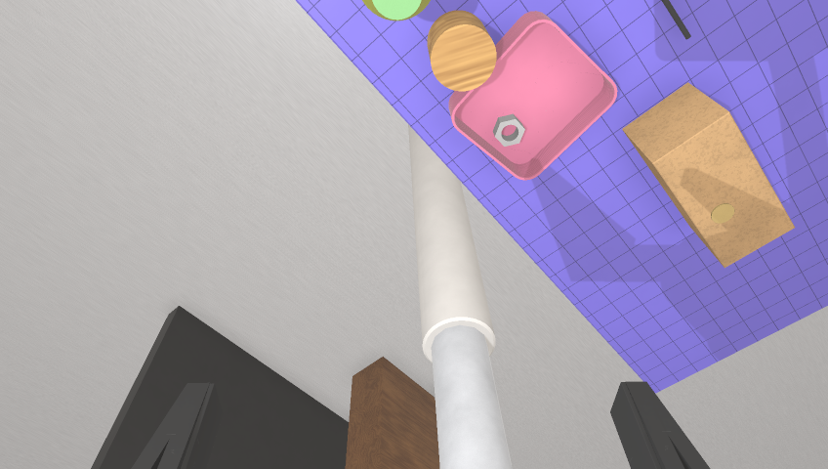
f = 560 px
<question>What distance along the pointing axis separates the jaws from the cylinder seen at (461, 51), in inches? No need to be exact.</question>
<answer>I'd say 15 inches.</answer>
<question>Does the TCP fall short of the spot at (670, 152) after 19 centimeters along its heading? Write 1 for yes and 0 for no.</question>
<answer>1</answer>
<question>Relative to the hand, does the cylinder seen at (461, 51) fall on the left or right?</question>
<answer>From what I can see, right.</answer>
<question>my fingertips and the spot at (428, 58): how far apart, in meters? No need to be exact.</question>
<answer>My estimate: 0.44 meters.</answer>
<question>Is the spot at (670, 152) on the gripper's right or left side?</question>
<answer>It's right for the spot at (670, 152).</answer>
